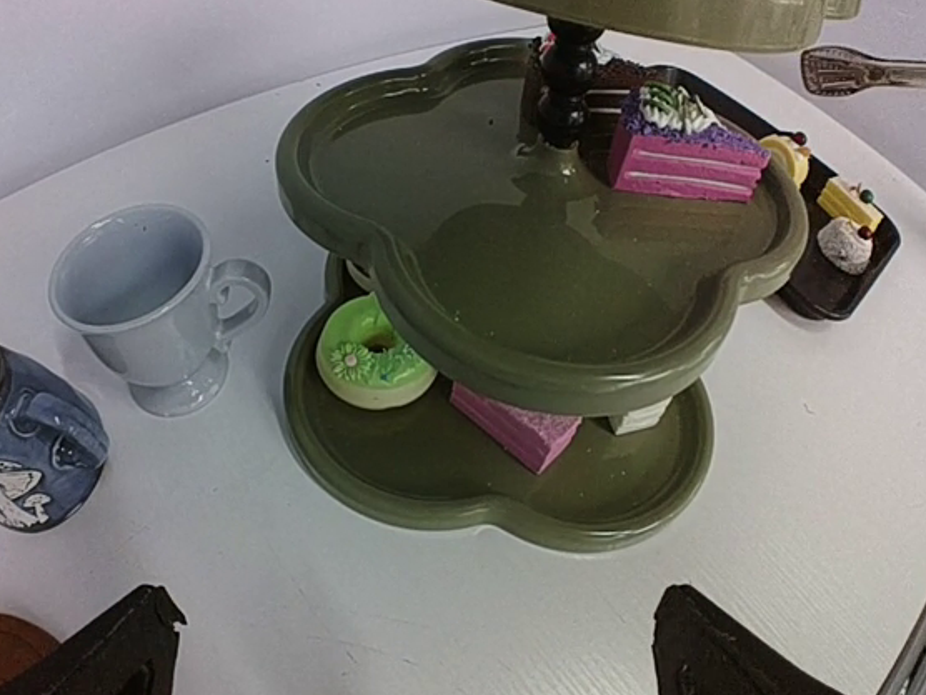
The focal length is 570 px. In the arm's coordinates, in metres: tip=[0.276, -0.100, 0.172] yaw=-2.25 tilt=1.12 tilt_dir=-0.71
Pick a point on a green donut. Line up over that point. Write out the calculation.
Green donut: at (365, 364)
Spot straight below the gripper: (400, 685)
Offset right in the image ≈ -0.020 m
Offset up in the image ≈ 0.156 m
Image right, in the arm's axes = (cos(yaw), sin(yaw)) = (cos(-2.25), sin(-2.25)) = (-0.628, -0.778)
Image up, in the arm's axes = (-sin(yaw), cos(yaw)) = (0.778, -0.628)
Move = offset right × image right + offset up × image up = -0.020 × (-0.628, -0.778) + 0.156 × (0.778, -0.628) = (0.134, -0.082) m
Goal = tip + move = (0.276, -0.100) + (0.134, -0.082) = (0.410, -0.182) m
Distance to move = √(0.134² + (-0.082)²) = 0.157 m
Lined up before moving (within 0.02 m)? 0.157 ≥ 0.02, so no
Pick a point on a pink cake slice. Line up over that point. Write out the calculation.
Pink cake slice: at (537, 439)
Spot straight below the gripper: (400, 685)
Offset right in the image ≈ 0.066 m
Offset up in the image ≈ 0.115 m
Image right, in the arm's axes = (cos(yaw), sin(yaw)) = (cos(-2.25), sin(-2.25)) = (-0.628, -0.778)
Image up, in the arm's axes = (-sin(yaw), cos(yaw)) = (0.778, -0.628)
Move = offset right × image right + offset up × image up = 0.066 × (-0.628, -0.778) + 0.115 × (0.778, -0.628) = (0.048, -0.124) m
Goal = tip + move = (0.276, -0.100) + (0.048, -0.124) = (0.324, -0.224) m
Distance to move = √(0.048² + (-0.124)²) = 0.133 m
Lined up before moving (within 0.02 m)? 0.133 ≥ 0.02, so no
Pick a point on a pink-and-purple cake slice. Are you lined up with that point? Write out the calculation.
Pink-and-purple cake slice: at (673, 150)
Spot straight below the gripper: (400, 685)
Offset right in the image ≈ 0.110 m
Offset up in the image ≈ 0.179 m
Image right, in the arm's axes = (cos(yaw), sin(yaw)) = (cos(-2.25), sin(-2.25)) = (-0.628, -0.778)
Image up, in the arm's axes = (-sin(yaw), cos(yaw)) = (0.778, -0.628)
Move = offset right × image right + offset up × image up = 0.110 × (-0.628, -0.778) + 0.179 × (0.778, -0.628) = (0.070, -0.198) m
Goal = tip + move = (0.276, -0.100) + (0.070, -0.198) = (0.346, -0.298) m
Distance to move = √(0.070² + (-0.198)²) = 0.210 m
Lined up (within 0.02 m)? 0.210 ≥ 0.02, so no
